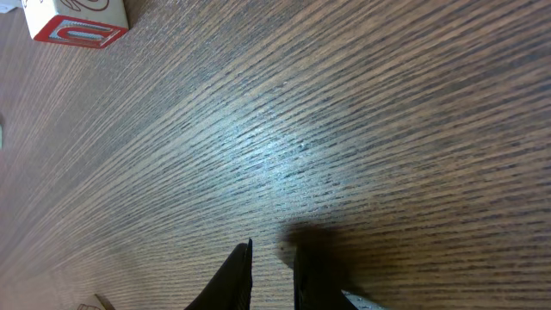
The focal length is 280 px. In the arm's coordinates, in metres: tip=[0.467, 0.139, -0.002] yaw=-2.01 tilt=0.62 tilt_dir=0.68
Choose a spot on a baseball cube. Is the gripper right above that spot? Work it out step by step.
Baseball cube: pixel (81, 22)
Spot straight below the gripper: (283, 247)
Offset right in the picture: about -0.087 m
Offset up in the picture: about 0.084 m
Picture right, in the arm's axes = (cos(yaw), sin(yaw)) = (cos(-2.01), sin(-2.01)) = (-0.425, -0.905)
Picture up, in the arm's axes = (-sin(yaw), cos(yaw)) = (0.905, -0.425)
Move = offset right * picture right + offset up * picture up = -0.087 * (-0.425, -0.905) + 0.084 * (0.905, -0.425) = (0.113, 0.043) m
Goal = tip + move = (0.467, 0.139) + (0.113, 0.043) = (0.580, 0.182) m
Length of the move = sqrt(0.113^2 + 0.043^2) = 0.121 m
Lined up (within 0.02 m)? 0.121 >= 0.02, so no
